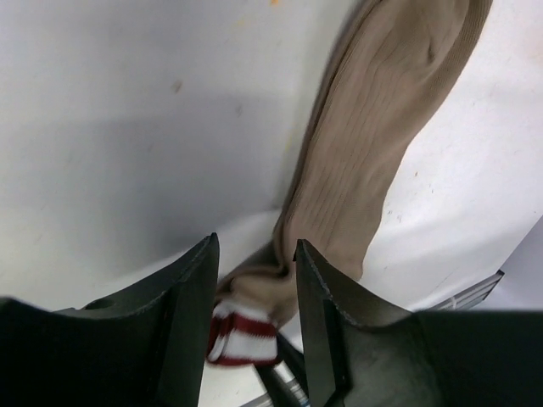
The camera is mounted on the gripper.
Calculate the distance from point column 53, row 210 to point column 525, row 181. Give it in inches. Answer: 17.2
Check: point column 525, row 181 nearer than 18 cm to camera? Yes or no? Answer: No
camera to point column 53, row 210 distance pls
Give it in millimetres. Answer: 109
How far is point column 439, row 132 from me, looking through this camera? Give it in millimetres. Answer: 209
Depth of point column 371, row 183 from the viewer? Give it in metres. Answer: 0.192
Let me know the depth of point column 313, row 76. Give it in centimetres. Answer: 13.3
